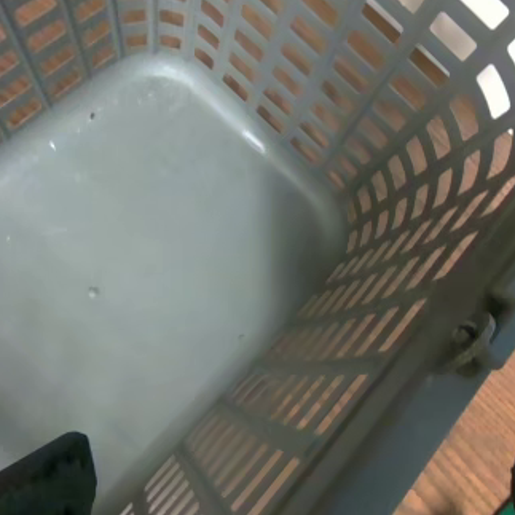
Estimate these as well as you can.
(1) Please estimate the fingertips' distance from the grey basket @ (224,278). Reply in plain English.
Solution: About 29.9 cm straight-line.
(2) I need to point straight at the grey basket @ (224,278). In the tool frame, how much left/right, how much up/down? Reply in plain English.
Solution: Move 5.8 cm left and 9.7 cm down.
